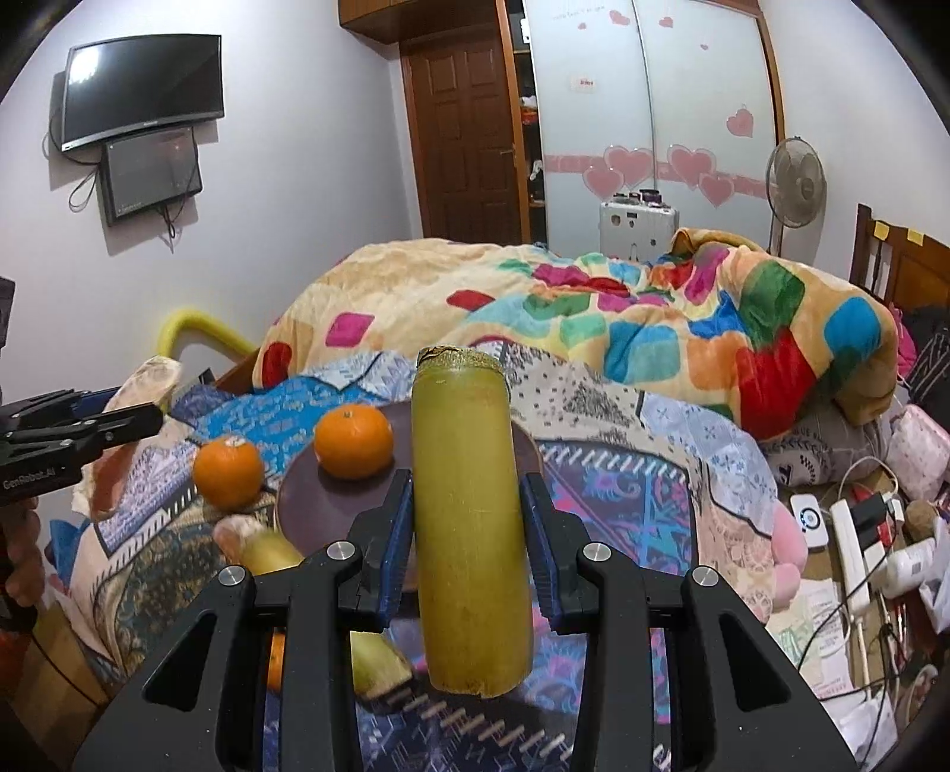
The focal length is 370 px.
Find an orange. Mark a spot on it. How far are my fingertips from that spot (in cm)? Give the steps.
Where the fingertips would meet: at (467, 495), depth ≈ 12.9 cm
Orange: at (354, 435), depth ≈ 25.5 cm
Forward = object depth - fingertip depth = 25.5 - 12.9 = 12.6 cm
Right of the fingertips ≈ -8.0 cm
Down from the fingertips ≈ -0.7 cm
Total distance = sqrt(forward^2 + right^2 + down^2) = sqrt(12.6^2 + (-8.0)^2 + (-0.7)^2) = 14.9 cm
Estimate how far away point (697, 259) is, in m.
0.715
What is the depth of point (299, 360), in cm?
70.6
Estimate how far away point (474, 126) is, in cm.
211.6
